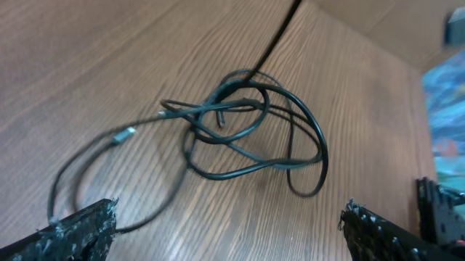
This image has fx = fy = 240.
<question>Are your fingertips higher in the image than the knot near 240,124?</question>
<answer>no</answer>
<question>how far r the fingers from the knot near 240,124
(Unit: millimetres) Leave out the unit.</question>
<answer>278</answer>
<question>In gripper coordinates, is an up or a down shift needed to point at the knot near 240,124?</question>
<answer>down</answer>
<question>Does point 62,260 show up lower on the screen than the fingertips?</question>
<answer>yes</answer>
